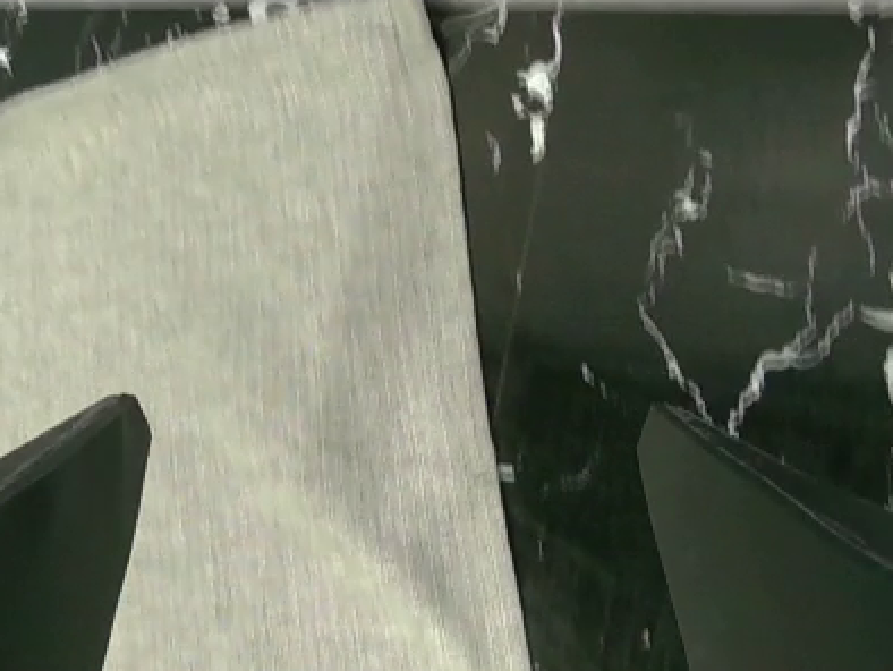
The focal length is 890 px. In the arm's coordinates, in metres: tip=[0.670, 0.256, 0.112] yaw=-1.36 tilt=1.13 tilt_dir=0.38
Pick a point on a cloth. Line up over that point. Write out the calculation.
Cloth: pixel (211, 227)
Where the gripper would land: (504, 460)
Error right in the picture ≈ -0.089 m
Error up in the picture ≈ 0.072 m
Picture right, in the arm's axes = (cos(yaw), sin(yaw)) = (cos(-1.36), sin(-1.36)) = (0.209, -0.978)
Picture up, in the arm's axes = (-sin(yaw), cos(yaw)) = (0.978, 0.209)
Move = error right · picture right + error up · picture up = -0.089 · (0.209, -0.978) + 0.072 · (0.978, 0.209) = (0.052, 0.102) m
Target = tip + move = (0.670, 0.256) + (0.052, 0.102) = (0.722, 0.358) m
Distance to move = √(0.052² + 0.102²) = 0.114 m
Lined up before the move (within 0.02 m)? 0.114 ≥ 0.02, so no
